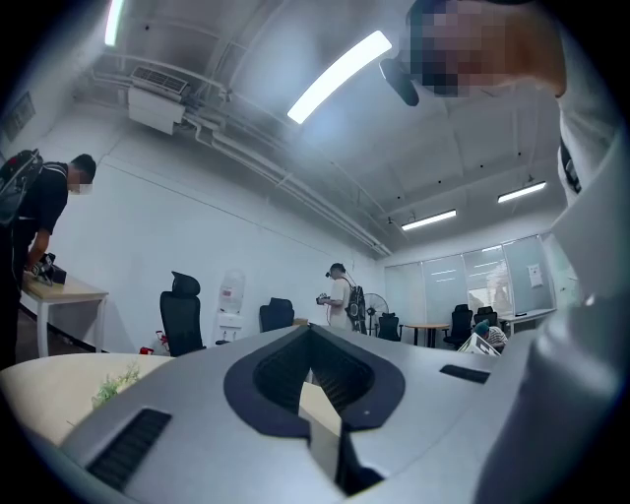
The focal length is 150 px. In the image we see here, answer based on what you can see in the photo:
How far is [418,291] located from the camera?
3437mm

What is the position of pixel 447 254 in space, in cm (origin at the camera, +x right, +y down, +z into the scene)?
(352.6, 4.7, 310.8)

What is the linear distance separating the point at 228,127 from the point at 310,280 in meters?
2.880

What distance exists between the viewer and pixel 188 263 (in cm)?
143.4

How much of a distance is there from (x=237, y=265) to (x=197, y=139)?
1778 millimetres

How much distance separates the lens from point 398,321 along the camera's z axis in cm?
332.8

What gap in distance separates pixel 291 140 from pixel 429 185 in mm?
3279

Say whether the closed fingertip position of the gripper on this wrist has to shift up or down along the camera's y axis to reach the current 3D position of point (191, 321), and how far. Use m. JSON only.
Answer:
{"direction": "down", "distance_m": 0.489}

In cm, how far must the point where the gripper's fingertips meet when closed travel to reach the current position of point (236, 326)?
173.2

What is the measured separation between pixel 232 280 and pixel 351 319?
147.2 centimetres

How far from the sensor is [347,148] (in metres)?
2.385

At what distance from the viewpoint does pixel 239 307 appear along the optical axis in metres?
1.598

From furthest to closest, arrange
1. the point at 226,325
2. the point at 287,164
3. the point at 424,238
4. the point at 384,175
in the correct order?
the point at 424,238
the point at 384,175
the point at 287,164
the point at 226,325

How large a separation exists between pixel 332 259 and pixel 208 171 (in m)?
2.780

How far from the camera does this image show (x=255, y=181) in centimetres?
229.8

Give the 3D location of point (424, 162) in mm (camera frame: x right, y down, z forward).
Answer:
(2308, -1863, 2356)

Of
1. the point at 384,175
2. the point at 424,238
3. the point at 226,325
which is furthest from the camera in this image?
the point at 424,238

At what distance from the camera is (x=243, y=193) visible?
83.18 inches

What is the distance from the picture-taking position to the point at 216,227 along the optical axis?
5.727 ft

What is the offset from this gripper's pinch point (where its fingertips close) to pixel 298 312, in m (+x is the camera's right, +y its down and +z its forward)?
(-0.245, 0.932, 2.213)

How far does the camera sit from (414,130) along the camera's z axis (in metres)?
1.813

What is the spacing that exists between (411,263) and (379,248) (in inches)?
42.21

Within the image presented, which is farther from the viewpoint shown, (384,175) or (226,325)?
(384,175)

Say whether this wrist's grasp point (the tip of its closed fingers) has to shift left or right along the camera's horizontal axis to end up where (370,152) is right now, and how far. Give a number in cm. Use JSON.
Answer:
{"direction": "right", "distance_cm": 108.6}

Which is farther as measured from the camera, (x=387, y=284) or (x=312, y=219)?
(x=387, y=284)

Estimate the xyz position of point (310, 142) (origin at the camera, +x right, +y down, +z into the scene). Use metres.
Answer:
(-0.034, -1.444, 1.668)

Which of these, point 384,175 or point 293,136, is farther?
point 384,175
